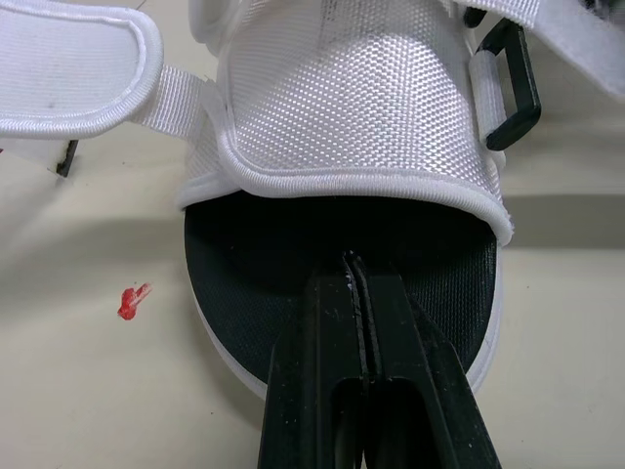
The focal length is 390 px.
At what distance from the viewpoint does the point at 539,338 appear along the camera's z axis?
0.092m

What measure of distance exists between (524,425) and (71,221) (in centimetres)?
17.0

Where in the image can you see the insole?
(254, 254)

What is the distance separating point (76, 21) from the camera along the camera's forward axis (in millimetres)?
115

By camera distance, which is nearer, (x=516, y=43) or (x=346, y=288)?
(x=346, y=288)

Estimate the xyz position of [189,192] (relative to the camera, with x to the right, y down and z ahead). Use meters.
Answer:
(-0.038, -0.013, 0.119)

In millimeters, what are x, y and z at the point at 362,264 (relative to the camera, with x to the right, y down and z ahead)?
(10, 6, 81)

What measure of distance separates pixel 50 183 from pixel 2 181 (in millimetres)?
32

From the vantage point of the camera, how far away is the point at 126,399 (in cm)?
10.5

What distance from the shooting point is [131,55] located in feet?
0.366

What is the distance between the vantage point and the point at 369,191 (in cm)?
8.2

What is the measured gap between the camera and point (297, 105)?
0.306 feet

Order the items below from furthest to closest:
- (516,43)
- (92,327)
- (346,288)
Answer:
1. (92,327)
2. (516,43)
3. (346,288)

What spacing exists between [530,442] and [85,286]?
0.456ft

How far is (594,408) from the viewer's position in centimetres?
8.4

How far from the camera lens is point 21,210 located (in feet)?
0.552

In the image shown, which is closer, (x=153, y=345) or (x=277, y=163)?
(x=277, y=163)

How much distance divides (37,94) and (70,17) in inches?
1.13
